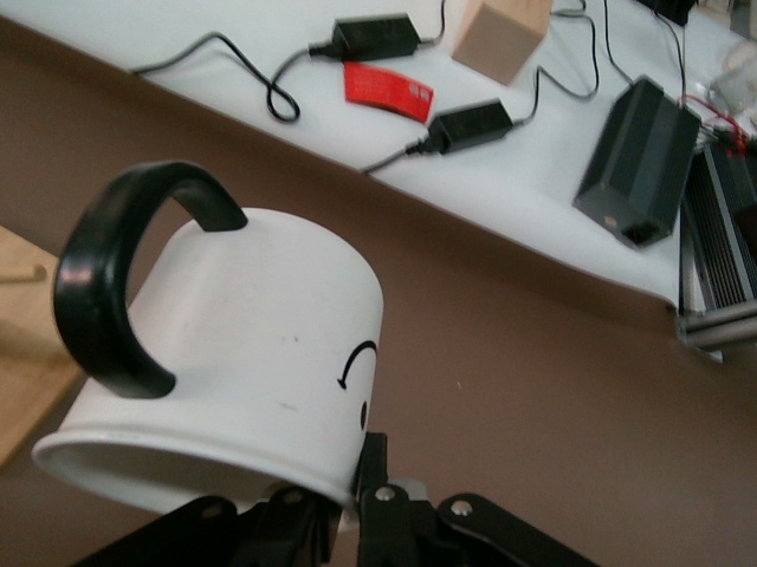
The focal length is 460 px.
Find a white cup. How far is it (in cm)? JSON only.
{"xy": [256, 313], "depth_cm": 12.1}
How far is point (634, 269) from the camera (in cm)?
61.3
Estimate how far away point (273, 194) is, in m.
0.48
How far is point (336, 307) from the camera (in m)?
0.14
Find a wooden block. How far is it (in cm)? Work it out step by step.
Pixel: (503, 30)
Endpoints: (464, 21), (537, 45)
Size in pixels = sqrt((537 - 464)^2 + (45 - 21)^2) = 77 px
Physical size: about 10.0 cm
Depth = focal length * physical size / size in pixels = 460 * 10.0 / 77 = 59.7 cm
